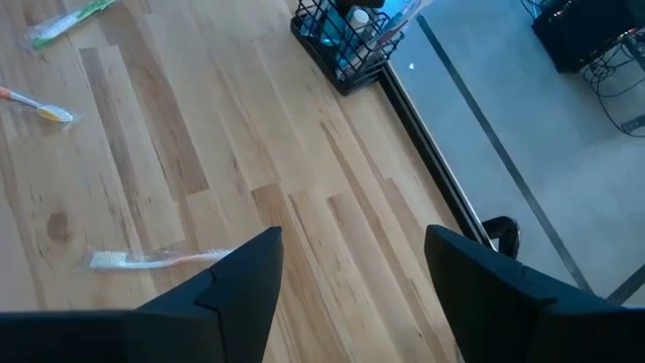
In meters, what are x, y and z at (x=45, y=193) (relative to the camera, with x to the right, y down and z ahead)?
(-0.299, 0.012, 0.341)

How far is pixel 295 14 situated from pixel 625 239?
7.809 feet

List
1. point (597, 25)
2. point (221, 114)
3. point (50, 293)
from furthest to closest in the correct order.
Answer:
point (597, 25) → point (221, 114) → point (50, 293)

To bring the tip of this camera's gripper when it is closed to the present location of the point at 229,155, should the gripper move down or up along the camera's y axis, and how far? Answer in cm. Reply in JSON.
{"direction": "up", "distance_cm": 5.2}

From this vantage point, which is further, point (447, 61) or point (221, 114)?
point (447, 61)

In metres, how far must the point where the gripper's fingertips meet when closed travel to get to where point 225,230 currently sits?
0.311

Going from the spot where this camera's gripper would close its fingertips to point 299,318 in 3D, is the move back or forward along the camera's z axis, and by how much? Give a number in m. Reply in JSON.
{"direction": "forward", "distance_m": 0.270}

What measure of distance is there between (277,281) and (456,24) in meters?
2.532

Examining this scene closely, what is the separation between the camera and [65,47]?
0.405 meters

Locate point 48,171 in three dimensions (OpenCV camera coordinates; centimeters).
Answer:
(-30.3, -1.0, 34.9)

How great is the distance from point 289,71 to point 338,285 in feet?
1.070

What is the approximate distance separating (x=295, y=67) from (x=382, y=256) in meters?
0.316

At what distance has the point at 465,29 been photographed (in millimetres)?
2216

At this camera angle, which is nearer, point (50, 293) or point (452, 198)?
point (50, 293)

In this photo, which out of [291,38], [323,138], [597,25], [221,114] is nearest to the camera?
[221,114]

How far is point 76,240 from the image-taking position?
33.4 centimetres

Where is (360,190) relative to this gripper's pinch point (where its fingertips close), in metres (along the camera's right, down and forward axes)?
(0.035, -0.006, 0.360)

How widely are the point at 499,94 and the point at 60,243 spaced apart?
2.288 m

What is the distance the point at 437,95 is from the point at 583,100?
1.304 metres

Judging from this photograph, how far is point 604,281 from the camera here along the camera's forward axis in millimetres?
1738

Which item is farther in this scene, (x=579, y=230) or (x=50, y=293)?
(x=579, y=230)

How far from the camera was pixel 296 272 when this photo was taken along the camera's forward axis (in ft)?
1.302

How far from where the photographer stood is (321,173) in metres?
0.459

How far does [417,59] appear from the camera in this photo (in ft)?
6.365

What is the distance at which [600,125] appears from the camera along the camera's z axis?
2.290 meters

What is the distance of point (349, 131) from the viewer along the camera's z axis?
50.1 centimetres

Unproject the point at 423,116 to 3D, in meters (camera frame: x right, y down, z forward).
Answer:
(0.519, -0.354, 1.780)
